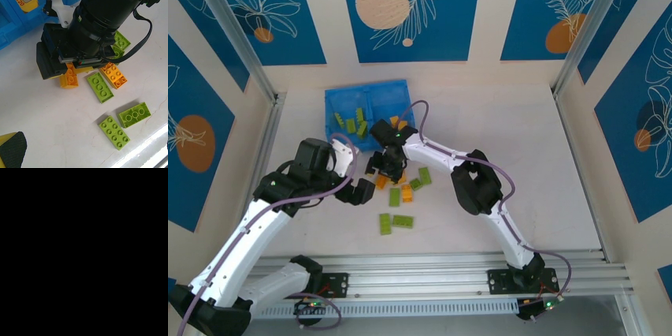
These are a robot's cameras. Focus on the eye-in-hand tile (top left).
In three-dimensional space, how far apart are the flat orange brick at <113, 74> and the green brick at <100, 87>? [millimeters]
38 millimeters.
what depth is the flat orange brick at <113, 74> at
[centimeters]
31.6 centimeters.
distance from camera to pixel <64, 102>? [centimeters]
31.2 centimeters.
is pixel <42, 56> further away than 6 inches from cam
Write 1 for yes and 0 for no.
1
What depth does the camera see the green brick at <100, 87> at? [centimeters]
31.6 centimeters.
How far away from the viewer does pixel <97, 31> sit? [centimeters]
17.3 centimeters.
